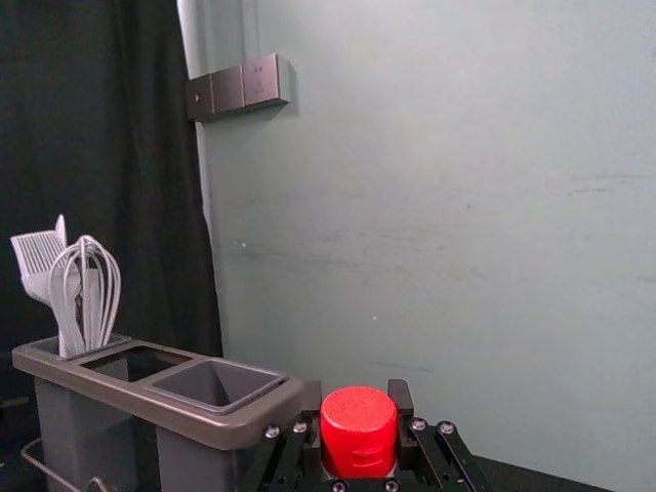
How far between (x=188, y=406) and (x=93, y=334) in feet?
0.478

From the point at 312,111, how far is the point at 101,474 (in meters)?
0.671

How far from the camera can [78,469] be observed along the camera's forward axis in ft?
0.910

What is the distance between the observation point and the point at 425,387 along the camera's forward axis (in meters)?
0.737

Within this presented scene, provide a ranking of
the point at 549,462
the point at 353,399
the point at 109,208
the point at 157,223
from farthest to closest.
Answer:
the point at 157,223 > the point at 109,208 > the point at 549,462 > the point at 353,399

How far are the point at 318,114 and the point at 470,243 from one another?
1.233ft

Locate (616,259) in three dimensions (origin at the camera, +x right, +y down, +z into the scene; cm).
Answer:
(41.1, 1.8, 56.8)

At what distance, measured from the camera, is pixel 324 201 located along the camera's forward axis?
0.797m

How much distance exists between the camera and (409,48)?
678mm

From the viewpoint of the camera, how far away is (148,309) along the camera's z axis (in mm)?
903

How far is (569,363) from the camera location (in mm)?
614

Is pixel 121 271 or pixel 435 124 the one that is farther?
pixel 121 271

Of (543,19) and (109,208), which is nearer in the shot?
(543,19)

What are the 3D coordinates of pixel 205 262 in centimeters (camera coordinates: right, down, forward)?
(-27.9, 3.7, 92.6)

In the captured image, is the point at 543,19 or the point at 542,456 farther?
the point at 542,456

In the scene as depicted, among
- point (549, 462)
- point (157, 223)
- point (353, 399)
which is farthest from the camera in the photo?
point (157, 223)

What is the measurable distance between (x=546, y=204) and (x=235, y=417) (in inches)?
22.74

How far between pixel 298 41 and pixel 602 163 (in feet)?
1.869

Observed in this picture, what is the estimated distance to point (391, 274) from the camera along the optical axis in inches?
29.32

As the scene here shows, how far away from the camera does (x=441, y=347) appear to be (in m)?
0.713

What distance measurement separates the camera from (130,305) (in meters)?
0.879

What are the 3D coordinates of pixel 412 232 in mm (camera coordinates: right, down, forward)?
(151, -26, 715)

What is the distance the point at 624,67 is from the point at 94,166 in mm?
919
